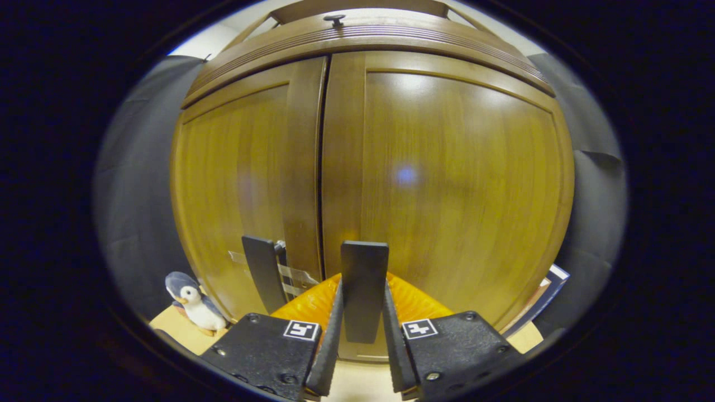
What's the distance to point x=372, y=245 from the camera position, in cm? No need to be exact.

11cm

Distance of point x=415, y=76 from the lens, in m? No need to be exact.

0.12m

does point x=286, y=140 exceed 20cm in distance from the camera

no

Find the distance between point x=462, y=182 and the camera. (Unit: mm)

140mm

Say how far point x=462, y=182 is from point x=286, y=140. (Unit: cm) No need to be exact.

16cm

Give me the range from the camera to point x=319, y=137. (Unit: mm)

127mm

